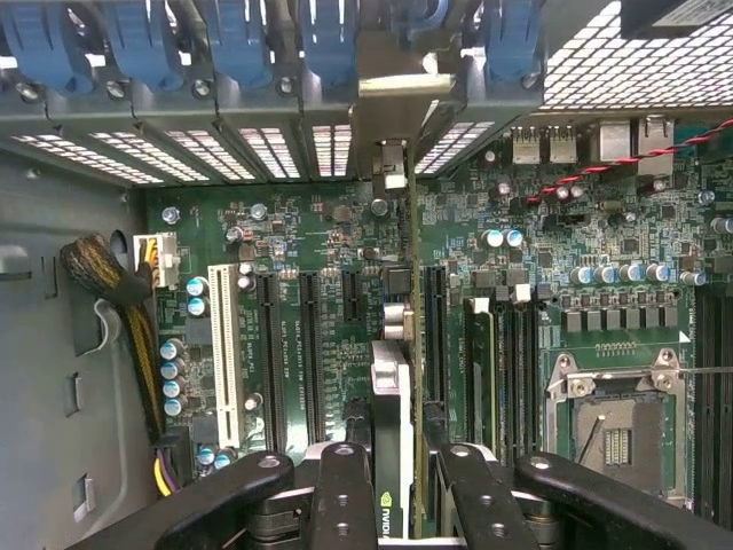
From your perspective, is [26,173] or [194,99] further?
[26,173]

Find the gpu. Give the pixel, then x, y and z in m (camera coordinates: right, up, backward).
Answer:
(392,397), at (0.008, -0.034, -0.130)

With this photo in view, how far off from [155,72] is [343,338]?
0.151 metres

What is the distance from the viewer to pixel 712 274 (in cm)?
23.4

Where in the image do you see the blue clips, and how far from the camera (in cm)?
(143,47), 9.5 cm

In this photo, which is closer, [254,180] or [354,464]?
[354,464]

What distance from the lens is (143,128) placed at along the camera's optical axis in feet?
0.388

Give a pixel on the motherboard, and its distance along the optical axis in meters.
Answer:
(297, 228), 0.220 meters

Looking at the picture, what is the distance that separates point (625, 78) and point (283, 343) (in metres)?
0.179

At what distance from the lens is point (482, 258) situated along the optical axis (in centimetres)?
22.7

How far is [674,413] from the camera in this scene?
238 mm

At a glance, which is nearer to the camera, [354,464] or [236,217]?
[354,464]

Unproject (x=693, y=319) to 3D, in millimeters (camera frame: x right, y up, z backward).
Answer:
(174, -20, -236)

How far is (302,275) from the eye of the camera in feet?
0.701

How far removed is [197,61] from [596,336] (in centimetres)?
21.9

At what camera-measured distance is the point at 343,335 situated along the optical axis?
224 millimetres

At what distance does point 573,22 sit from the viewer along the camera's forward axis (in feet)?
0.371

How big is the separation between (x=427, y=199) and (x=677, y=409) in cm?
17.4

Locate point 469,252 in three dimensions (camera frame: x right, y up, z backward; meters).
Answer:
(0.052, 0.014, -0.226)

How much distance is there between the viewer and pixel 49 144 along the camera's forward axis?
5.09 inches
